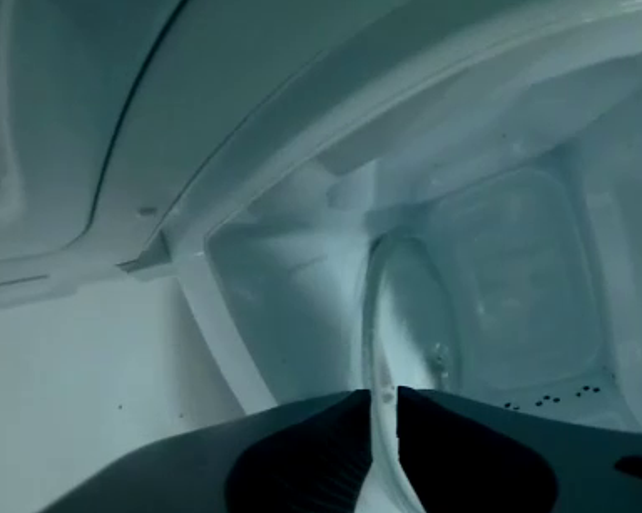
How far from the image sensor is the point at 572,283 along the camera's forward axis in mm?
176

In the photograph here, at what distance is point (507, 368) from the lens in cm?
23.1

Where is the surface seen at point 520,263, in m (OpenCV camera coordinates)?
(0.204, 0.006, 0.209)

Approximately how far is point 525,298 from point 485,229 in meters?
0.088

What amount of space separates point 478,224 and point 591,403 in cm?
25.2

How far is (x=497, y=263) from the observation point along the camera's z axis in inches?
8.84

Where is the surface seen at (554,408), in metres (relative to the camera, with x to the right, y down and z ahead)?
(0.260, 0.181, 0.186)

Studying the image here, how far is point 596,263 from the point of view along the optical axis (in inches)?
6.17

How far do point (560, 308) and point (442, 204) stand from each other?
17.3cm

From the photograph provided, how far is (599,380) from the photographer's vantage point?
16.2cm

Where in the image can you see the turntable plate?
(408, 313)

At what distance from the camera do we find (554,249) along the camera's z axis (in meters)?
0.184

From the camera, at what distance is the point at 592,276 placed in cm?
16.1

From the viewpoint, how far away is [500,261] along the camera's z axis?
0.222 meters

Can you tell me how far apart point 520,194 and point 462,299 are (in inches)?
5.15
